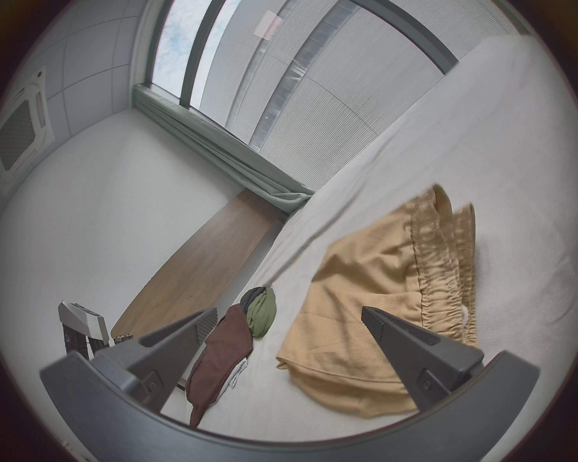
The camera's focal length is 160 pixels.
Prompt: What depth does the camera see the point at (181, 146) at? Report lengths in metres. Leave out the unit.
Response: 1.212

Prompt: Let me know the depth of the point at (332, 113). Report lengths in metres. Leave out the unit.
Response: 0.805

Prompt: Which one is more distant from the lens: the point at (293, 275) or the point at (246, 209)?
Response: point at (246, 209)

